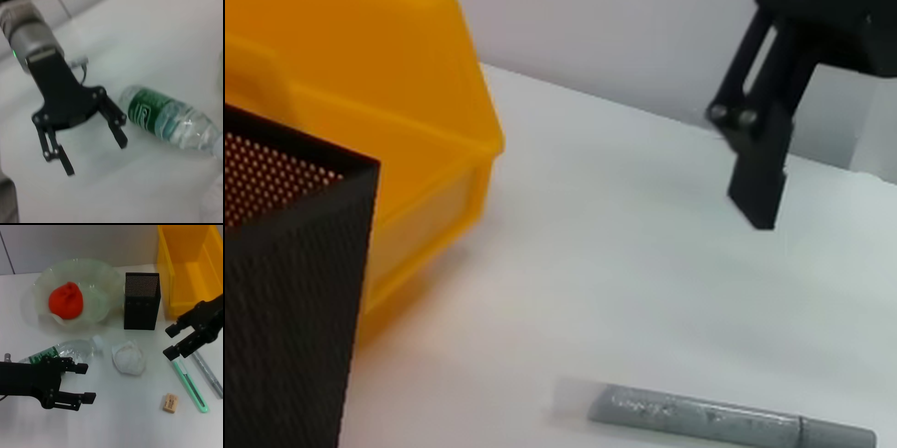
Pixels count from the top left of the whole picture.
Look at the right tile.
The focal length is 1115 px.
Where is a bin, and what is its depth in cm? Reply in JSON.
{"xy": [319, 79], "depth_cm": 50.2}
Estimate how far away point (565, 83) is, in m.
0.82
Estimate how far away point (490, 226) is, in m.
0.57
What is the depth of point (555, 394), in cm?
44.4
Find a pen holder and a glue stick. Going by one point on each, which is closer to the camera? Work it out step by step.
Pen holder: at (245, 336), depth ≈ 29.4 cm
Glue stick: at (732, 423), depth ≈ 43.8 cm
Depths: 29.4 < 43.8
Closer: pen holder
